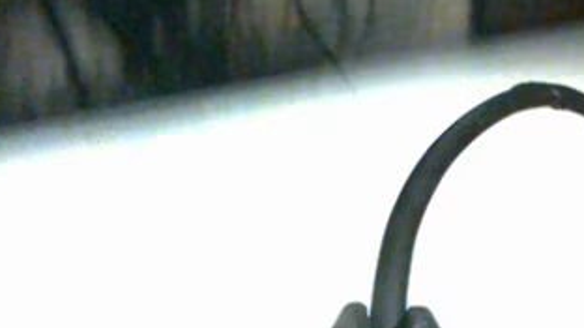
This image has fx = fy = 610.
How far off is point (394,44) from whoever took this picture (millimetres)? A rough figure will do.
316
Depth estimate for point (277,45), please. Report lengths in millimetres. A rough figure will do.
315
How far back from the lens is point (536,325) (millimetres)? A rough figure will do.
356
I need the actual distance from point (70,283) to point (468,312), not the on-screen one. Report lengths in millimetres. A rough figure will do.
209
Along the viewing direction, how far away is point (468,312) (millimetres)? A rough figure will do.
345
